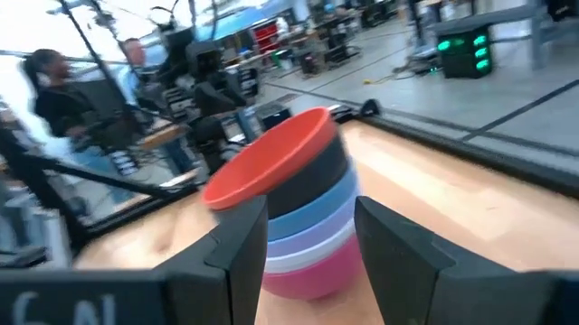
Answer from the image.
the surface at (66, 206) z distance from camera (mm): 664
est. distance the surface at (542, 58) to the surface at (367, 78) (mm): 2139
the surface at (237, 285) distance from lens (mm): 62
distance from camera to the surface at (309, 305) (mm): 306
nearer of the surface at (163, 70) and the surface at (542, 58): surface at (163, 70)
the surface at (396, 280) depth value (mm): 75
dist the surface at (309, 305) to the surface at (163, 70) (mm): 507
